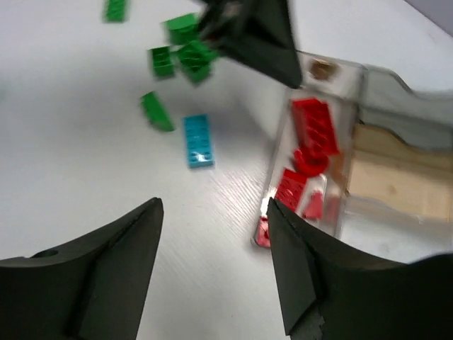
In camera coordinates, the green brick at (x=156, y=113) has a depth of 34.1 centimeters.
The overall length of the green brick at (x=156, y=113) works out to 5.2 centimeters.
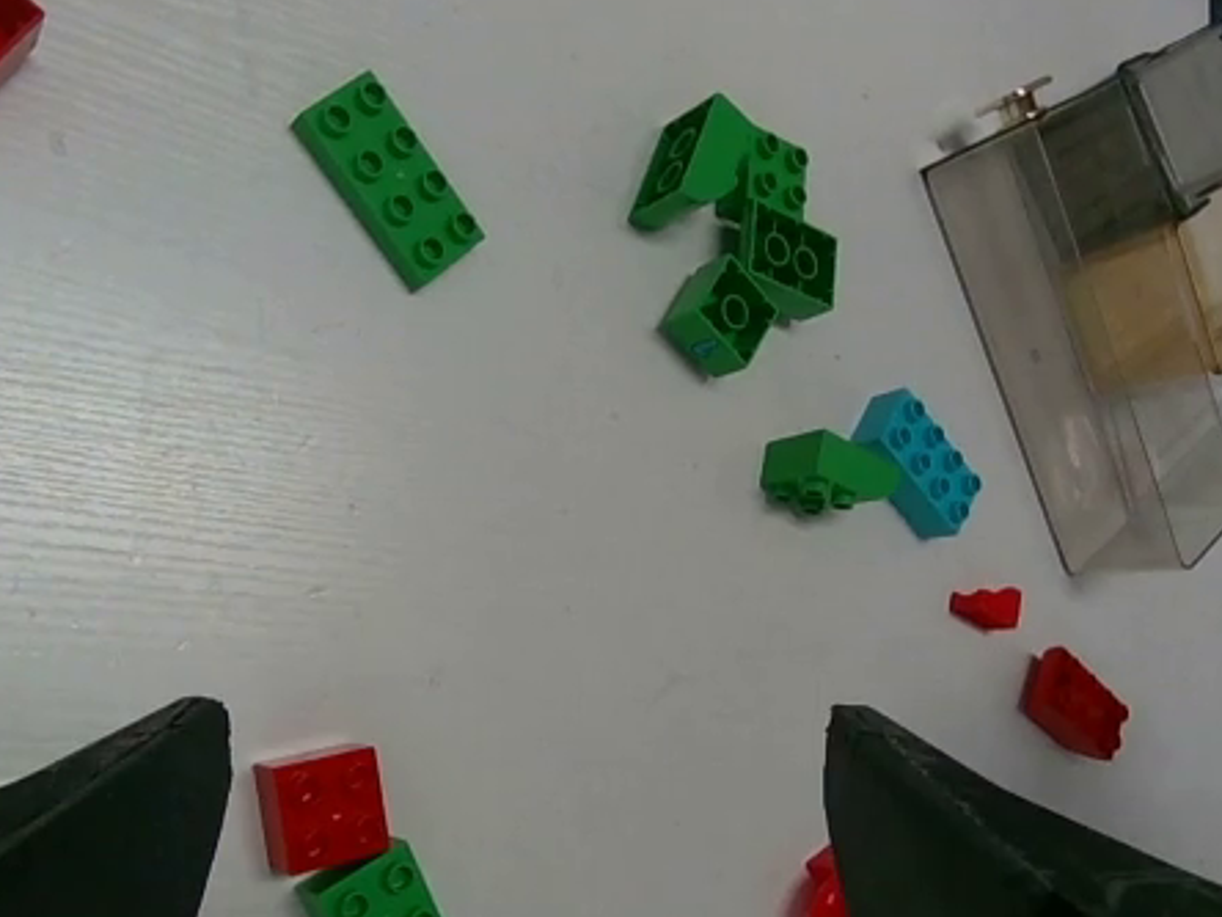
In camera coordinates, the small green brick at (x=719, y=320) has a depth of 40.8 centimeters.
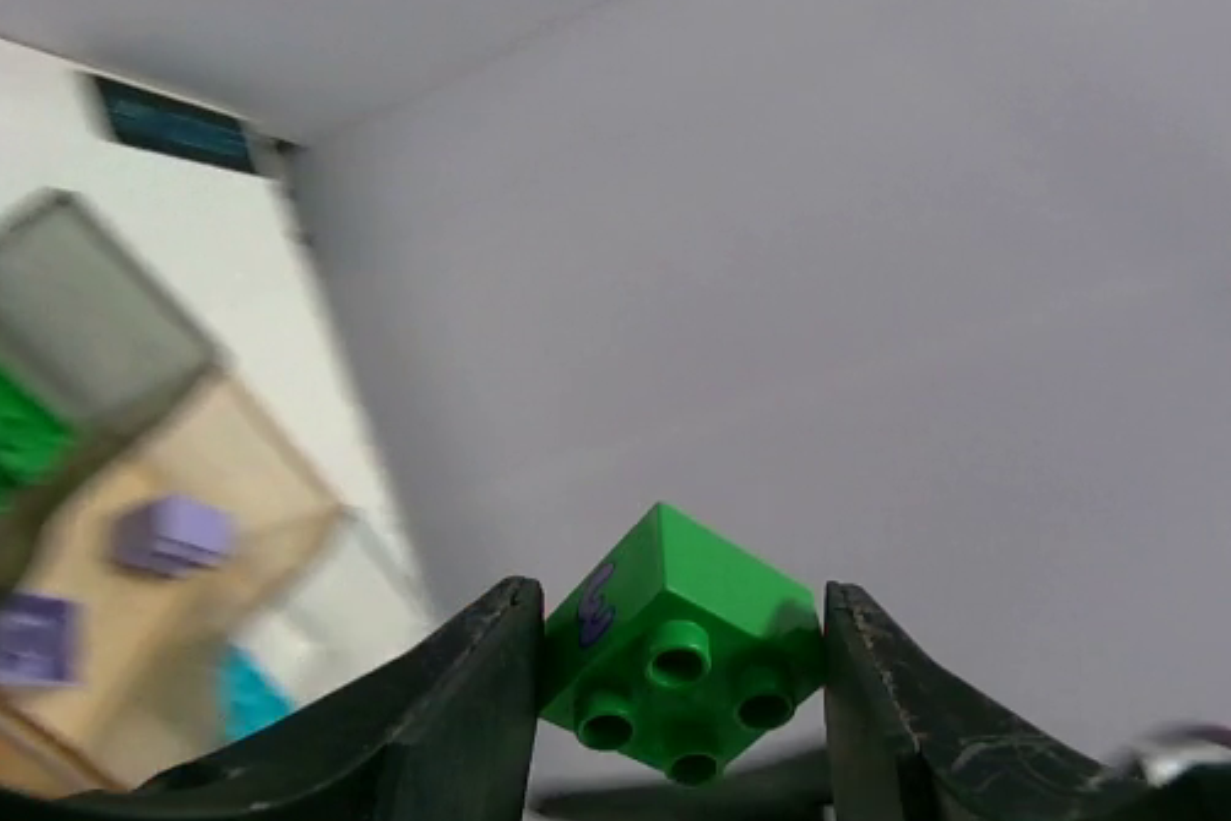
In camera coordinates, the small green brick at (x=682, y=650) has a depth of 12.3 centimeters.
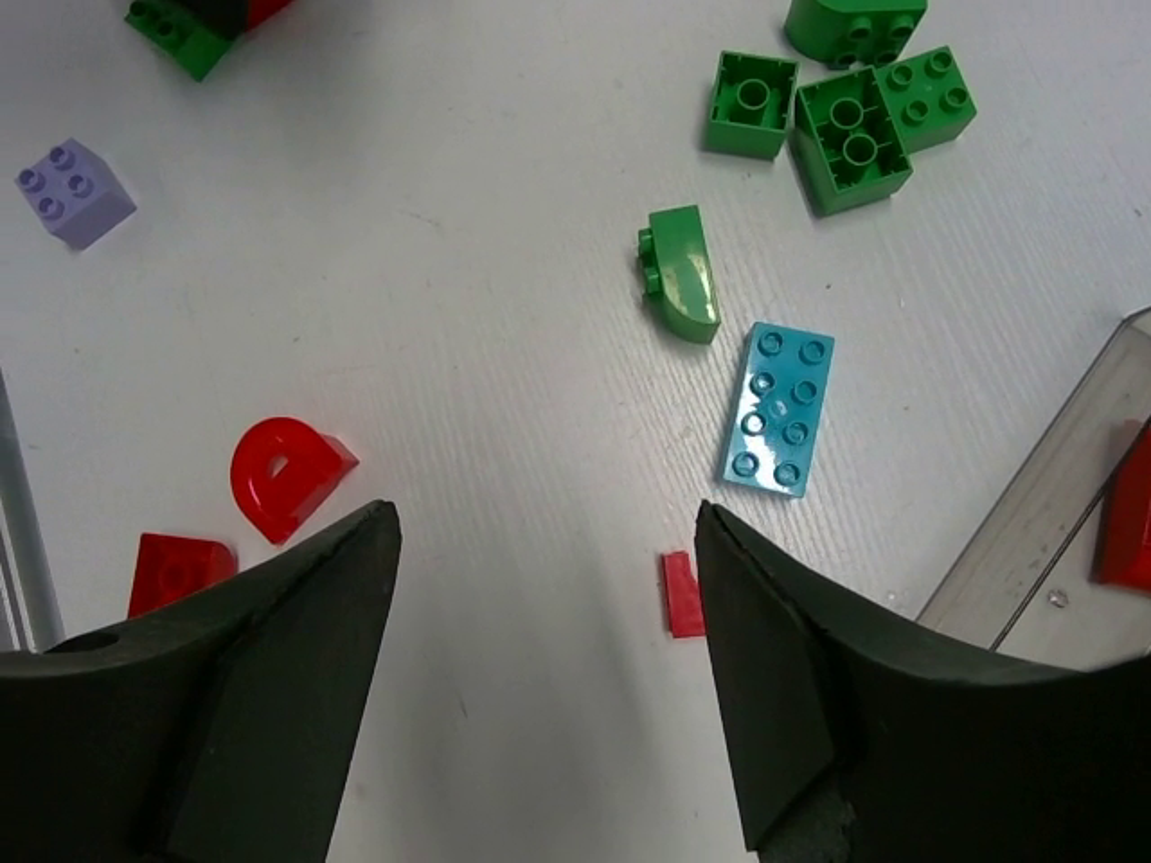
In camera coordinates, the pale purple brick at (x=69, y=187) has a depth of 29.7 centimeters.
